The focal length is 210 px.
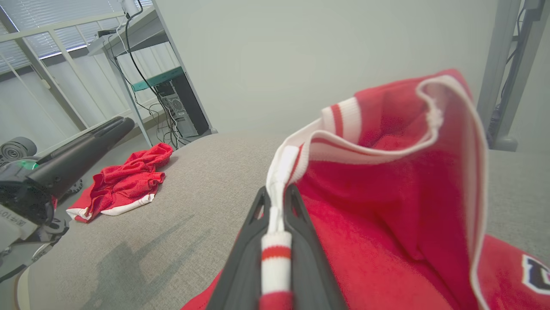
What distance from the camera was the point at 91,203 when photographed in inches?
14.86

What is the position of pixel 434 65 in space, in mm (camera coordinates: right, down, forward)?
(350, -234, 451)

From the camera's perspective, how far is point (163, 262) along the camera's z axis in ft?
0.796

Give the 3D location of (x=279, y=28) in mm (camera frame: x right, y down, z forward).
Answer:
(15, -410, 595)

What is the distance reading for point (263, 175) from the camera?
330mm

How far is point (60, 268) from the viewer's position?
30.3cm

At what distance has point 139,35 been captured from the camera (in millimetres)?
1010

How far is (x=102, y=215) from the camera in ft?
1.245

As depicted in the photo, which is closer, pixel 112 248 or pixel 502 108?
pixel 112 248

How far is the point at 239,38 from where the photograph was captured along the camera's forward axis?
2.249 feet

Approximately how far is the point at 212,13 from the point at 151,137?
1700mm

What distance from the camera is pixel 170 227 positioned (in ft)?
0.947

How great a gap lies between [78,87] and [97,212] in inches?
95.70

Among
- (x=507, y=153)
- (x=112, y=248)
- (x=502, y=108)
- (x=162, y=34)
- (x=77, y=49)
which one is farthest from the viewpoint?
(x=77, y=49)

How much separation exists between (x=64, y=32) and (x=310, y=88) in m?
2.593

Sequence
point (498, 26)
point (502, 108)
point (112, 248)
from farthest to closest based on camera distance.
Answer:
point (502, 108) > point (498, 26) > point (112, 248)

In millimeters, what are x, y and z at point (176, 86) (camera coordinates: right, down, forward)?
(-711, -626, 1534)

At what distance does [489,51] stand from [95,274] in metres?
0.759

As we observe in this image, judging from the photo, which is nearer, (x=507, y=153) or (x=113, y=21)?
(x=507, y=153)

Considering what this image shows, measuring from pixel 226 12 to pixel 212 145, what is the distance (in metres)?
0.456

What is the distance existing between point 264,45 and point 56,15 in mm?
2455

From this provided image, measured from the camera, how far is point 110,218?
1.196 feet

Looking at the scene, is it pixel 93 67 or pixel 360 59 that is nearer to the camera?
pixel 360 59
